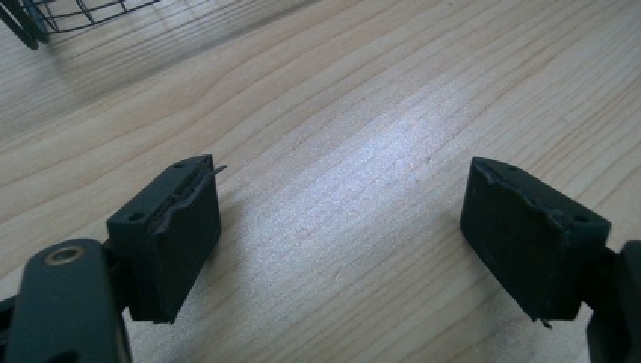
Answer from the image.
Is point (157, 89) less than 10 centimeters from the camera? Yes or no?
no
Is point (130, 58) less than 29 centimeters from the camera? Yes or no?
yes
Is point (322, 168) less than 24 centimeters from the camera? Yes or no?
yes
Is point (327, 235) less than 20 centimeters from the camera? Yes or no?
yes
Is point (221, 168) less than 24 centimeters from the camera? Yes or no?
yes
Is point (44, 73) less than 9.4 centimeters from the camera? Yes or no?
no
